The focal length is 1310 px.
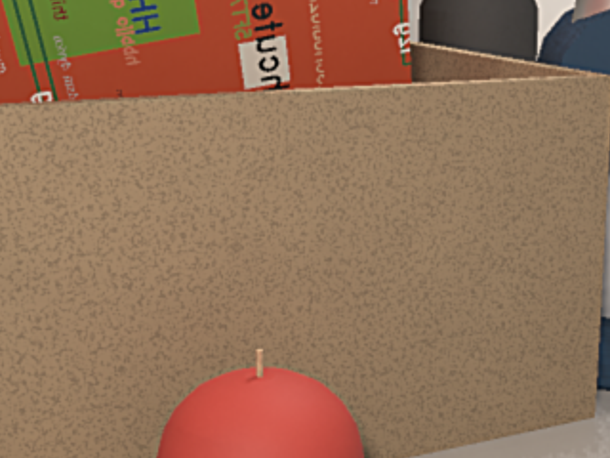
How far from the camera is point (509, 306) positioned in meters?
0.60

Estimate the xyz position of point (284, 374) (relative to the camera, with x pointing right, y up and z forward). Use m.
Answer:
(-0.007, -0.055, 0.496)

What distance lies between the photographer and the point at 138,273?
52.1cm

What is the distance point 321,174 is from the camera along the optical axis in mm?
547

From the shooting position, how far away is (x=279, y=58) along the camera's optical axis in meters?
0.63

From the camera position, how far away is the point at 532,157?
59.2 cm

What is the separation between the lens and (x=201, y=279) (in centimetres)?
53.3

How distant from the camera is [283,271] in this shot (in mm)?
549

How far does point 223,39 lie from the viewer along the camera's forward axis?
615mm

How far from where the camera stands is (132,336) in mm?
526
